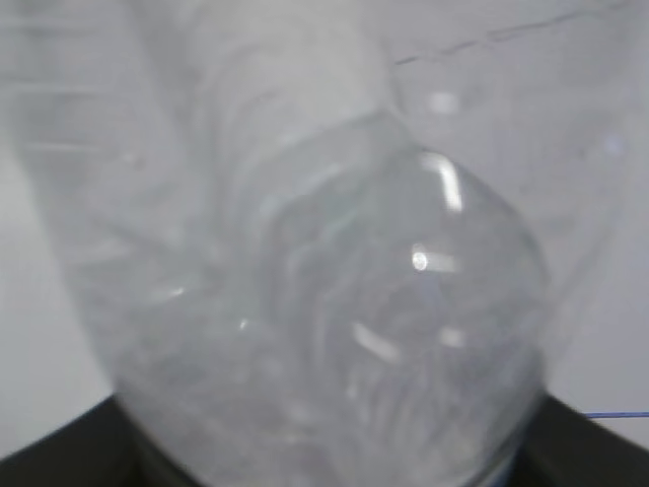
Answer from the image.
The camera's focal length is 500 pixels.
Determine the distance from the spot at 7,207 to the spot at 630,372. Measure in m.
0.475

The spot at 4,337 and the spot at 616,268: distance? Measure in m.
0.451

I need the actual distance from the spot at 9,184 to the spot at 626,354, not the on-screen one. Measure in m.
0.475

Report the depth value at the spot at 626,354. Measure in m.
0.357

Can you tell how far the spot at 7,207 is from the camera? Measure in m.
0.386

What's the depth of the spot at 4,337 in this frame? Measure in m.
0.368

The spot at 21,233 is how far from the camera? Measure in m.
0.393

Camera distance of the spot at 630,372? Measure in m.
0.354

